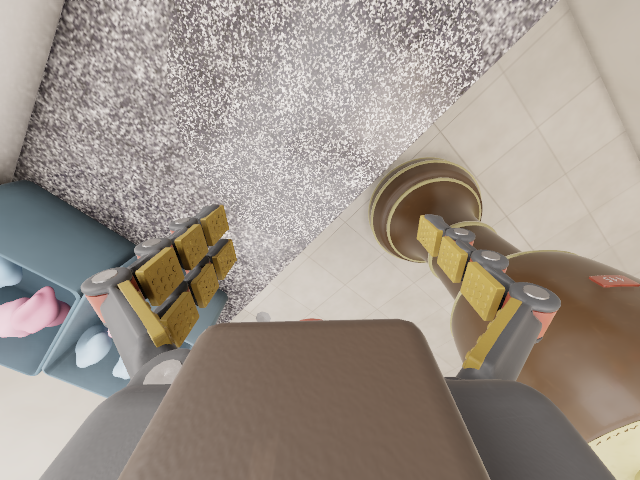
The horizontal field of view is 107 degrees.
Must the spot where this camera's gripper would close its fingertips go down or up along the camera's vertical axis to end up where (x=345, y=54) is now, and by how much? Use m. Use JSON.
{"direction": "up", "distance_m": 0.230}

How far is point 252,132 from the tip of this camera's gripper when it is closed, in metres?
0.254

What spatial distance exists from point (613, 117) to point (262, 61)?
5.473ft

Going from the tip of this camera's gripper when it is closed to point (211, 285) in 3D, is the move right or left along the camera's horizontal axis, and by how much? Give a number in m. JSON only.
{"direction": "left", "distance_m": 0.067}

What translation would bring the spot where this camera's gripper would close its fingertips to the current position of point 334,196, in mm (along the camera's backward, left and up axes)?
(-222, -22, 64)

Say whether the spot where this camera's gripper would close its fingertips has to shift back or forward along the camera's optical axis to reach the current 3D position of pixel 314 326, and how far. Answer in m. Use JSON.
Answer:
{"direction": "back", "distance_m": 0.137}

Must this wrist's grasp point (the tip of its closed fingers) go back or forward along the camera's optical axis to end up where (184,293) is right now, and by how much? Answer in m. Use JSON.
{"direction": "back", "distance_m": 0.049}

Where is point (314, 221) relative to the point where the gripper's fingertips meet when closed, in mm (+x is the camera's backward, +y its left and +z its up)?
(-243, 12, 25)

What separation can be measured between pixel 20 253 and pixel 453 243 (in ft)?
1.637

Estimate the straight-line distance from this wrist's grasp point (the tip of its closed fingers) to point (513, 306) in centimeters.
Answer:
11.2

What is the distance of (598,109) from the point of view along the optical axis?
1081mm

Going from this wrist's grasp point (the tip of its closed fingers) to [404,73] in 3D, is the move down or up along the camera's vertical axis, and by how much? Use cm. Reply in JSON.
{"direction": "up", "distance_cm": 21.2}

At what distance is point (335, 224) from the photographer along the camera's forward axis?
1.365m

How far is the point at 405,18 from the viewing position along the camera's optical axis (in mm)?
286

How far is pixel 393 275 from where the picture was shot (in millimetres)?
1528

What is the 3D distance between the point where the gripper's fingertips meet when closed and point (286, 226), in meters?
0.256

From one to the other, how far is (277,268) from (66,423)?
6.241ft

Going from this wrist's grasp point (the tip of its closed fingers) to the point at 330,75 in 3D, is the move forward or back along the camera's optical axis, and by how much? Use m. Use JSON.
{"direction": "forward", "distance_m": 0.145}

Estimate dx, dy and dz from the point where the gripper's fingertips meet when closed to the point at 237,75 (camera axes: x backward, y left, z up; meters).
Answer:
(-0.146, 0.112, 0.211)

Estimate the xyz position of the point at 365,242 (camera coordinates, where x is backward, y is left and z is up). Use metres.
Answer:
(-1.418, -0.272, -0.015)
